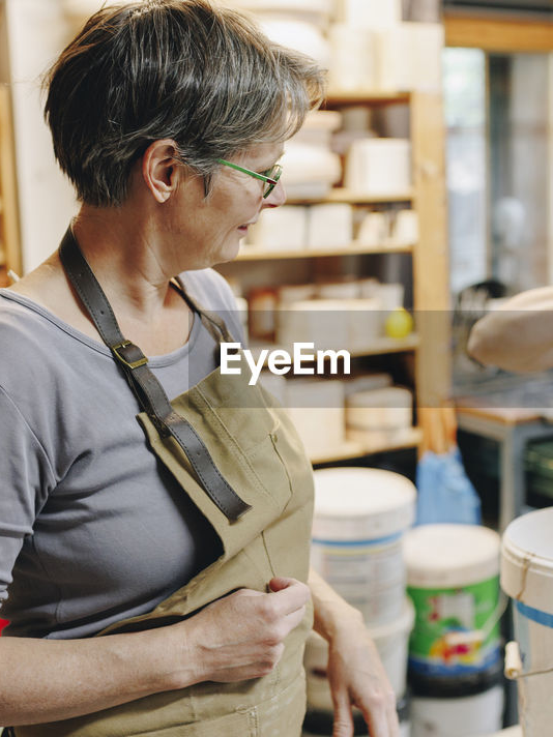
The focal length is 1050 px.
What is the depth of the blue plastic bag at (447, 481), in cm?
318.0
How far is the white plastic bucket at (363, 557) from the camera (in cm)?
225.4
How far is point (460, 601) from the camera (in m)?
2.40
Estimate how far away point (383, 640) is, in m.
2.27
